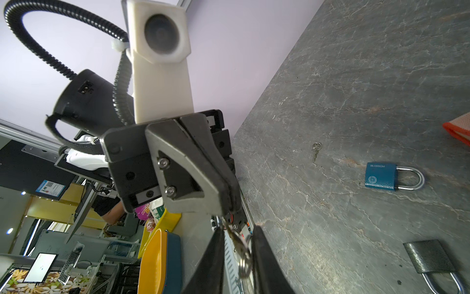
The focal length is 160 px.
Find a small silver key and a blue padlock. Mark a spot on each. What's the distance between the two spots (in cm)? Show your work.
Small silver key: at (317, 145), depth ≈ 36.5 cm
Blue padlock: at (381, 173), depth ≈ 24.4 cm
Offset across the image ≈ 5.0 cm
Depth offset = 36.5 − 24.4 = 12.1 cm
Straight-line distance = √(offset across the image² + depth offset²) = √(5.0² + 12.1²) = 13.1 cm
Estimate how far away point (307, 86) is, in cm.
47.3
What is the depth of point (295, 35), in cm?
65.8
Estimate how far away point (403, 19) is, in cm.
32.9
